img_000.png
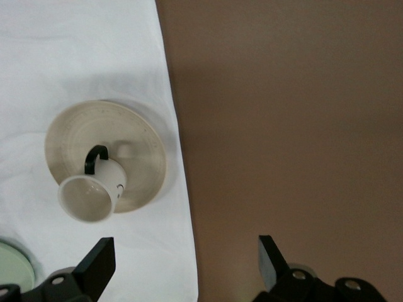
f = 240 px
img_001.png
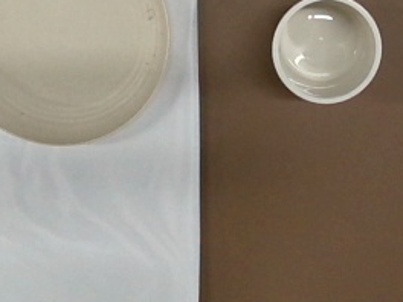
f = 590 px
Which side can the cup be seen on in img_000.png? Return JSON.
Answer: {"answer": "left"}
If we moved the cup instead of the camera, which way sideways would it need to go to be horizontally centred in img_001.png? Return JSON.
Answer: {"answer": "left"}
